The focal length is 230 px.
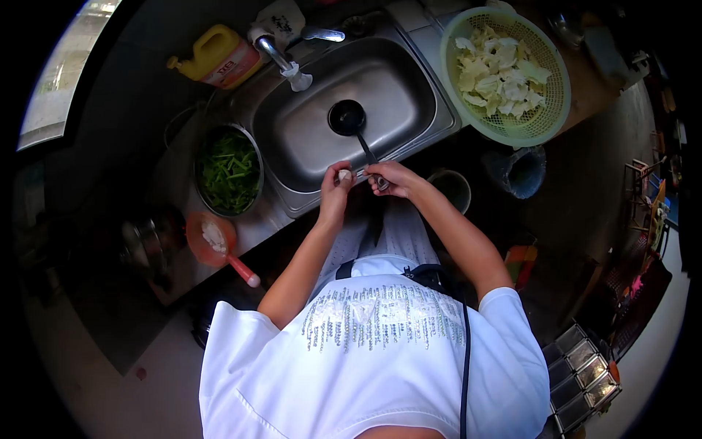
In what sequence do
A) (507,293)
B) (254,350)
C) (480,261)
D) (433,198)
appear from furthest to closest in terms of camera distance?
(433,198) > (480,261) > (507,293) > (254,350)

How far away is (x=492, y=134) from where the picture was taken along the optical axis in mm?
413

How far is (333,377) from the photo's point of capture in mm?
176

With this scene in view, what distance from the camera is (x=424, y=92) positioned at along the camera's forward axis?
523mm

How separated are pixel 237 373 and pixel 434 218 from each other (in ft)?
1.261

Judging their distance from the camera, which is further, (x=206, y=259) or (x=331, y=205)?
(x=206, y=259)

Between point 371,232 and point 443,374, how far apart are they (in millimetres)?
557

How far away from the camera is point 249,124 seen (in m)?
0.546

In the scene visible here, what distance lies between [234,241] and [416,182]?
0.562m

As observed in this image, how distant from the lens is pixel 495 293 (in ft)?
0.929

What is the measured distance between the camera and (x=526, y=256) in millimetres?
1029

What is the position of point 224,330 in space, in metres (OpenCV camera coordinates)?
(-0.181, 0.154, 0.250)

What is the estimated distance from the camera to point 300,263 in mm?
386

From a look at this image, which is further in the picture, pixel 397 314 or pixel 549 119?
pixel 549 119

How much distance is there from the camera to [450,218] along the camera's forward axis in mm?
367

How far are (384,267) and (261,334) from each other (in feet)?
0.854

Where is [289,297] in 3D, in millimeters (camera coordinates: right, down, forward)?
(-113, 135, 368)

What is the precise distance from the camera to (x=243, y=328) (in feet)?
0.883

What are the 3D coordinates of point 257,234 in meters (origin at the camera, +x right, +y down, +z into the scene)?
(-0.295, 0.045, 0.642)

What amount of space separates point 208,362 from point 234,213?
1.428ft

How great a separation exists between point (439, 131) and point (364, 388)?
0.552 metres

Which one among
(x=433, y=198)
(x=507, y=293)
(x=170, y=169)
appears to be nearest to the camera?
(x=507, y=293)
